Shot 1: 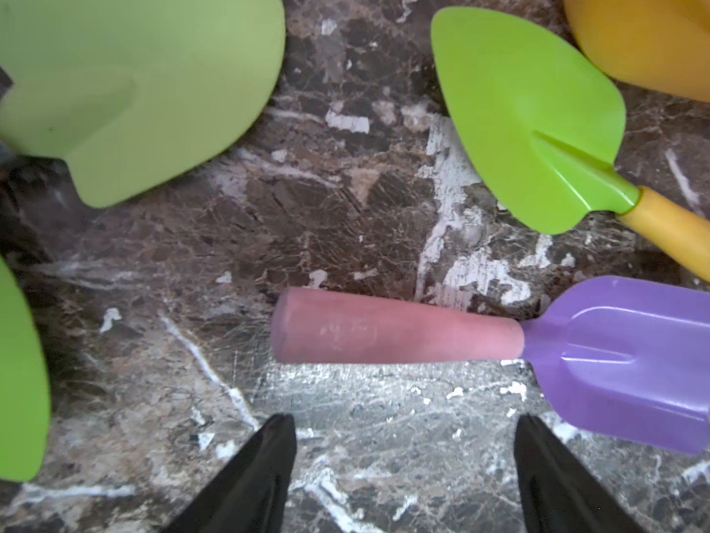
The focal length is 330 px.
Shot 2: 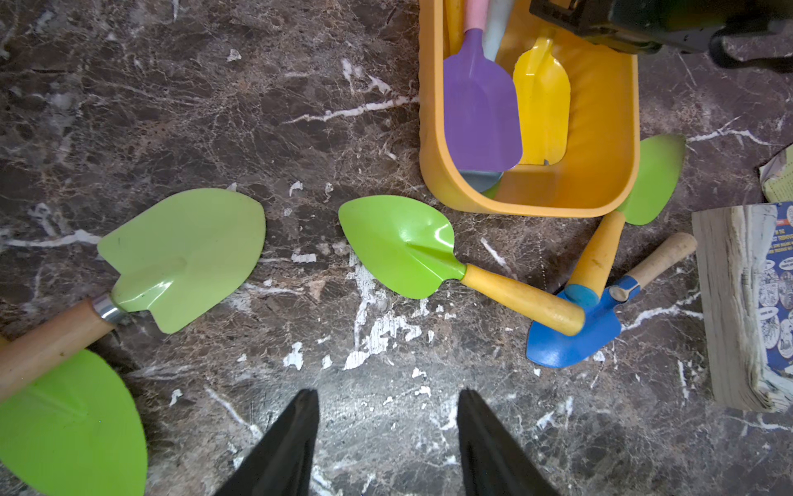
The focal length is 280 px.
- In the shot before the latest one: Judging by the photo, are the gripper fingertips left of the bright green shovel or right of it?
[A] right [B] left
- B
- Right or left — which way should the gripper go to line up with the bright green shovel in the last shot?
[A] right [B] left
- B
